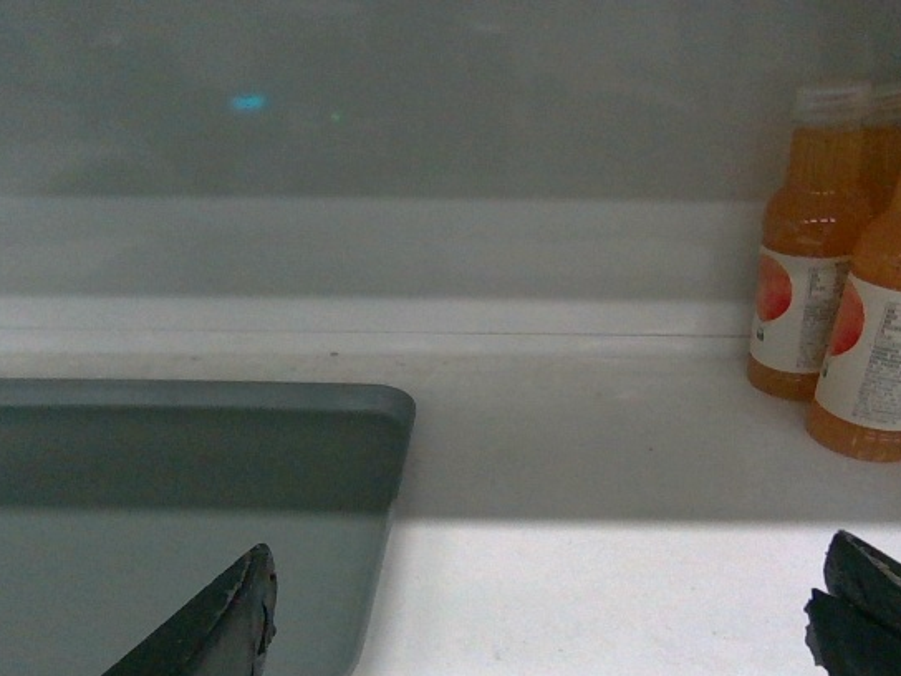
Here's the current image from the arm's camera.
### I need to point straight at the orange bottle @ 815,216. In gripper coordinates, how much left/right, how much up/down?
right: 18.9 cm, down: 3.1 cm

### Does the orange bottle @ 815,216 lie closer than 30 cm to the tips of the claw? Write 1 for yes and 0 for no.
0

